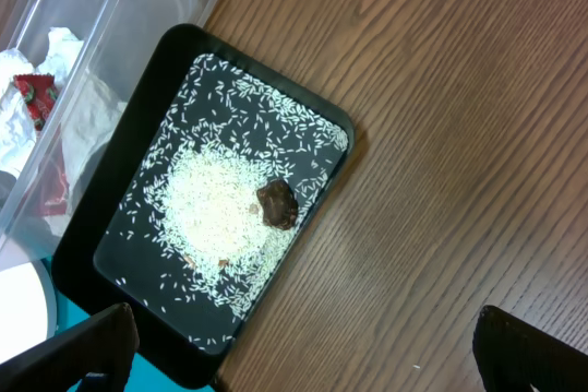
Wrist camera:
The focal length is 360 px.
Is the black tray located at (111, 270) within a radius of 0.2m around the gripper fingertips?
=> nope
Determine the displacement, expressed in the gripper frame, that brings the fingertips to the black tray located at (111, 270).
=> 0.197m left, 0.149m down, 0.222m forward
